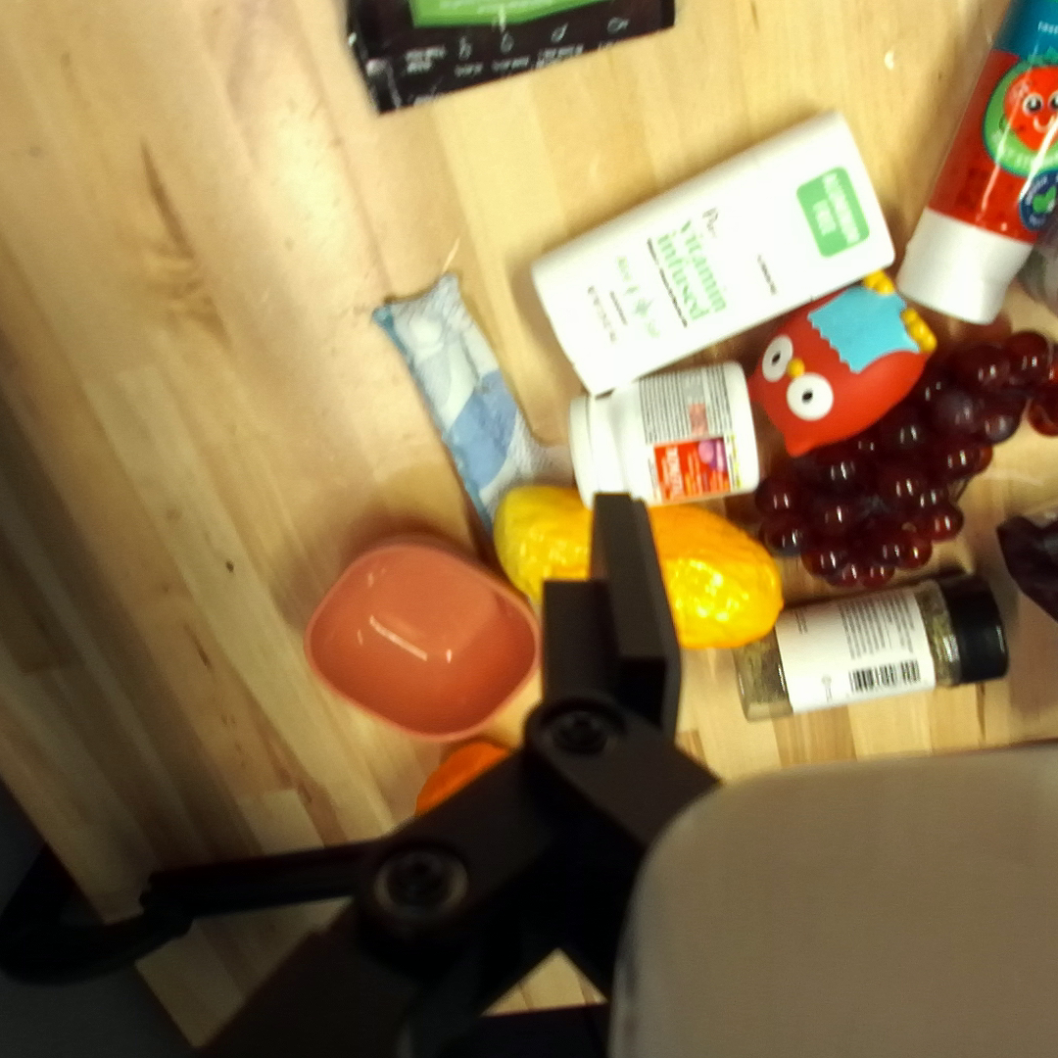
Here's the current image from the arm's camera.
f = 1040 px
If pixels are streamed from the bottom row upward, does the white bottle at (758,236) arrive before the black packet at (431,45)?
[A] yes
[B] no

[A]

Panning a tight window horizontally from the white bottle at (758,236) toward the black packet at (431,45): is that a pan to the left or right?
[A] right
[B] left

[B]

Is this statement false or true: the white bottle at (758,236) is not to the left of the black packet at (431,45)?
[A] true
[B] false

[A]

If the photo were rotated 90 degrees clockwise, which would be further right: the white bottle at (758,236) or the black packet at (431,45)?
[A] the black packet
[B] the white bottle

[A]

